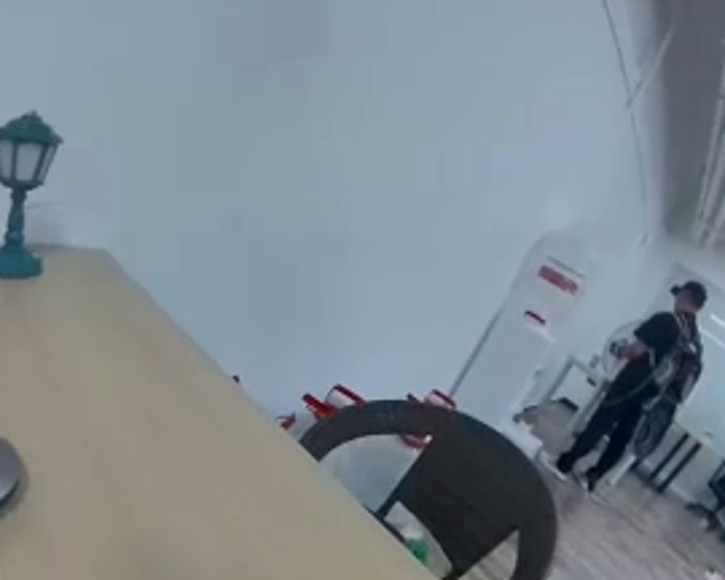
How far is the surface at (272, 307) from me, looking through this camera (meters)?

0.958 meters

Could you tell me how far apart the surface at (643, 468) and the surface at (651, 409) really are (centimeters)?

212.1 centimeters

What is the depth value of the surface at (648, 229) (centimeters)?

381.4 centimeters

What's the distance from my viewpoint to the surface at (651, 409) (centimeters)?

258.3 centimeters

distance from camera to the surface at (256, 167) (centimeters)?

80.0 centimeters

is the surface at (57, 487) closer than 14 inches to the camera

yep

